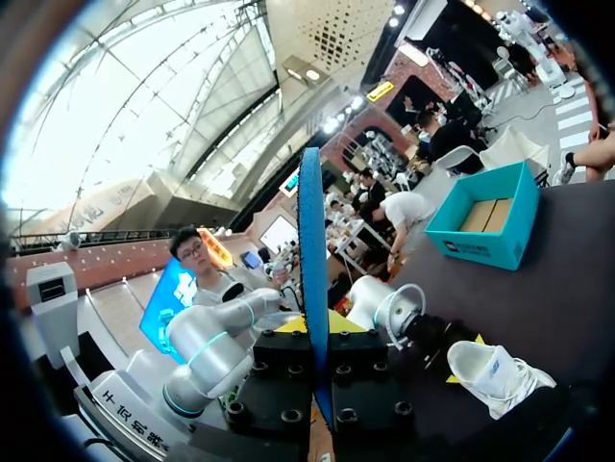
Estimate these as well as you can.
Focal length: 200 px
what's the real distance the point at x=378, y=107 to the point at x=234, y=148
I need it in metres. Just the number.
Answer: 4.7
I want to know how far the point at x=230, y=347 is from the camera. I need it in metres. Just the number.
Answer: 0.3
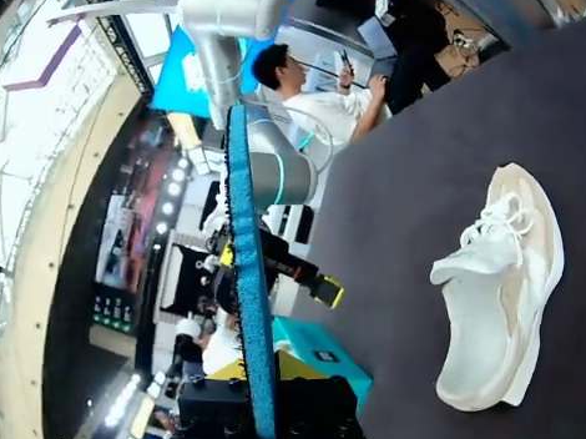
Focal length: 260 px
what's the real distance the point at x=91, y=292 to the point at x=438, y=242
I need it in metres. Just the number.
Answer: 7.0
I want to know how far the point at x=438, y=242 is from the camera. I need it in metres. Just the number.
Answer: 0.4
